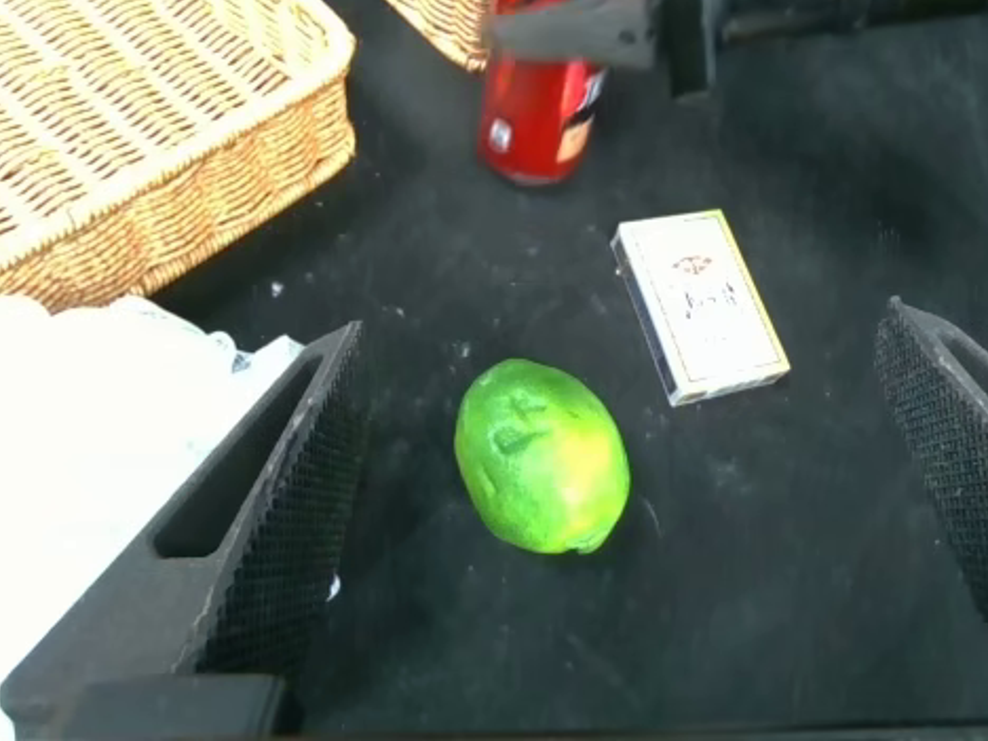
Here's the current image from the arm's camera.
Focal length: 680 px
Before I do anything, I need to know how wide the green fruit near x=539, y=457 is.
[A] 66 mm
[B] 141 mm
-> [A] 66 mm
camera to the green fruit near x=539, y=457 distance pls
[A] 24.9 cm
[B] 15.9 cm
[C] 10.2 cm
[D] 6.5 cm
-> [A] 24.9 cm
